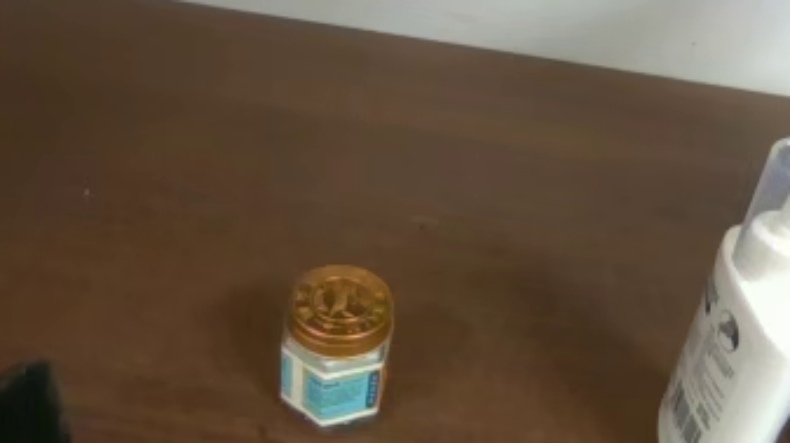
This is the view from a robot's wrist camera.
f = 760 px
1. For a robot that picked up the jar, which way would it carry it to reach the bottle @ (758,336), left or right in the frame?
right
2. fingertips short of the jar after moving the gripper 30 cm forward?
nope
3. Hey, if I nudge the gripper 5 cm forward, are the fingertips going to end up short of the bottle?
yep
